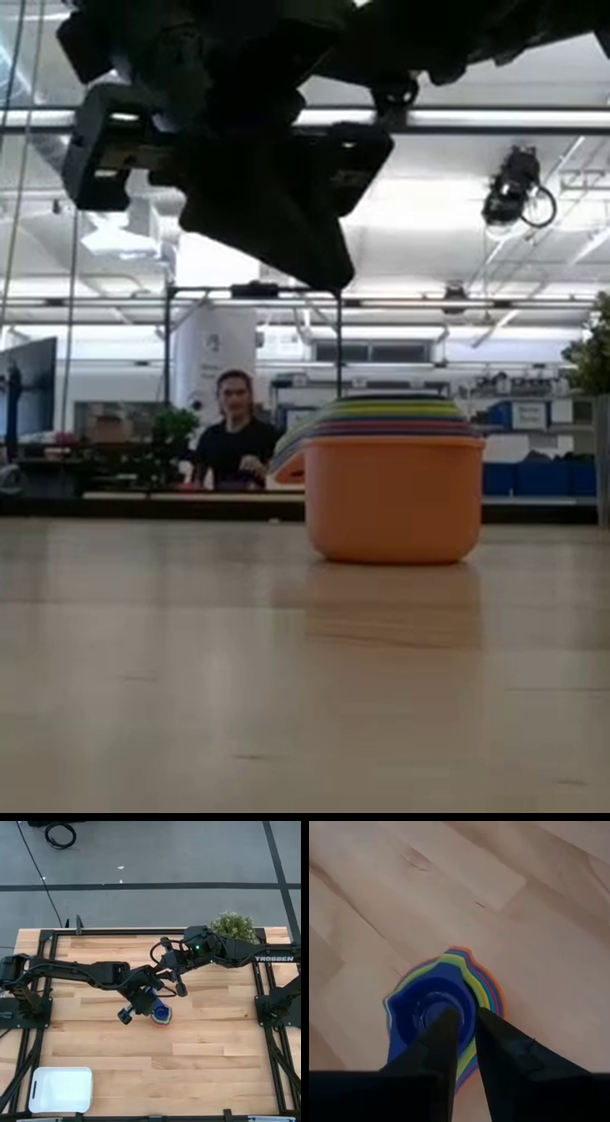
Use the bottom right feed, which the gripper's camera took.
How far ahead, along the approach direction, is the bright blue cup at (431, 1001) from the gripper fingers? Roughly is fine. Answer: 6 centimetres
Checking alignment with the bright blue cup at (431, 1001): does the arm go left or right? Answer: left
